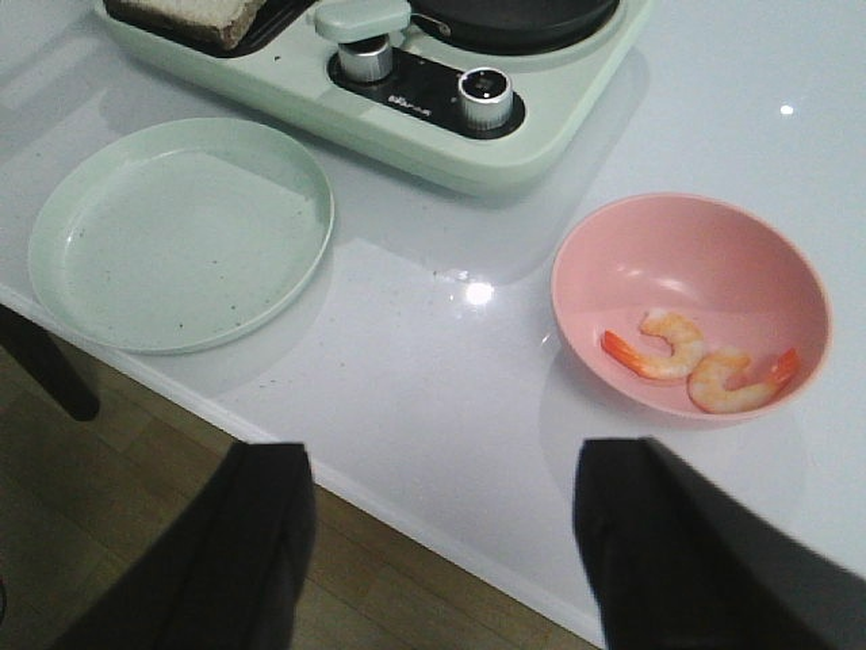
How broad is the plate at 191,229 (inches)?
I'd put it at 7.2 inches.
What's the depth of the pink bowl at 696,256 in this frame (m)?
Maybe 0.379 metres.
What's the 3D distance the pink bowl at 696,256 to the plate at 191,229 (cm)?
~31.0 centimetres
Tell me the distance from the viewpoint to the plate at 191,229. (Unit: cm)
I'd say 43.3 centimetres.
